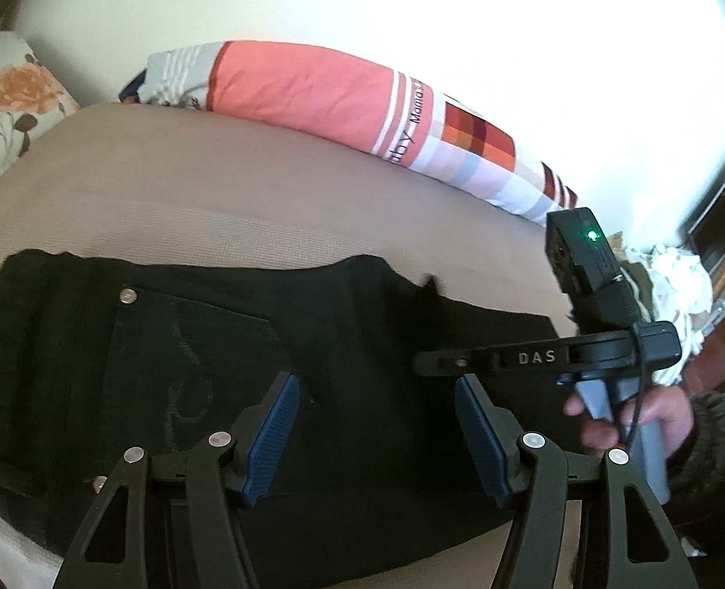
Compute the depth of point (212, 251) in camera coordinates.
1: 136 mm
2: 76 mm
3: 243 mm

3

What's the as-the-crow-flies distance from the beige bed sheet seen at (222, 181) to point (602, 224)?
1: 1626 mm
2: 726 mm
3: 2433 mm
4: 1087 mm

4

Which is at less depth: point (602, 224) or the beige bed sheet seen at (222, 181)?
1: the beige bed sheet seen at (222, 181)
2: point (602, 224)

1

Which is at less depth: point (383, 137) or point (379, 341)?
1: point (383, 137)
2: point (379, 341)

2

